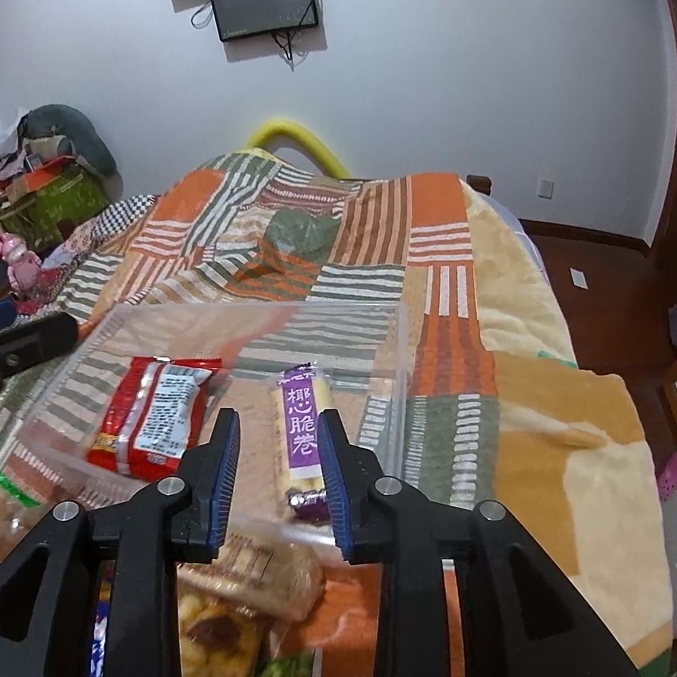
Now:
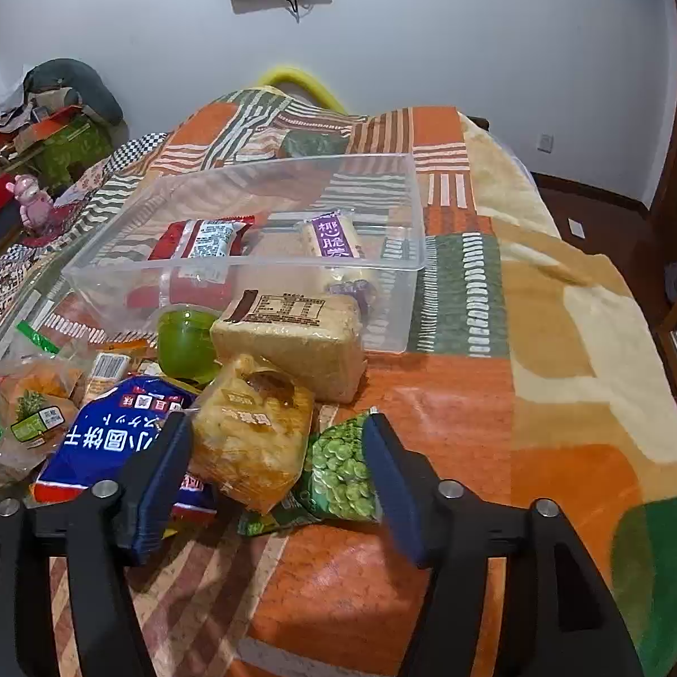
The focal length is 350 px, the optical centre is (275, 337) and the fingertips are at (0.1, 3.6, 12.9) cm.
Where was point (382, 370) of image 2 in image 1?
[342, 583]
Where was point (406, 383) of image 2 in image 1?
[364, 606]
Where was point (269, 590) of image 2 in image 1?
out of view
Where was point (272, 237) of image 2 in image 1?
[241, 384]
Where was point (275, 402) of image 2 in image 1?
[218, 655]
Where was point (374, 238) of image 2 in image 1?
[354, 397]
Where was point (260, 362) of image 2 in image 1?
[205, 605]
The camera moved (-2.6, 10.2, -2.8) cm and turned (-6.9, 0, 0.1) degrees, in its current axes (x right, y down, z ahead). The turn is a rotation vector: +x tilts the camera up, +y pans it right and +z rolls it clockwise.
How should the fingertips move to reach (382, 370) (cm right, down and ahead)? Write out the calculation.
Same point in image 1: (342, 583)
Lens distortion: too large to triangulate
Depth by eye ≈ 20.3 cm
Right of the camera ≈ 6.5 cm
Down from the camera ≈ 2.0 cm
From the fingertips = (right, down, depth) - fingertips = (6.5, 2.0, 20.3) - (0.1, 3.6, 12.9) = (6.4, -1.6, 7.4) cm
If I closed now, would that point be between the fingertips? no
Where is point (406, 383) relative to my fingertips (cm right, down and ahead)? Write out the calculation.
Same point in image 1: (364, 606)
Lens distortion: too large to triangulate
Depth by eye ≈ 19.2 cm
Right of the camera ≈ 7.6 cm
Down from the camera ≈ 2.7 cm
From the fingertips = (right, down, depth) - fingertips = (7.6, 2.7, 19.2) - (0.1, 3.6, 12.9) = (7.5, -0.9, 6.3) cm
If I closed now, would that point be between the fingertips? no
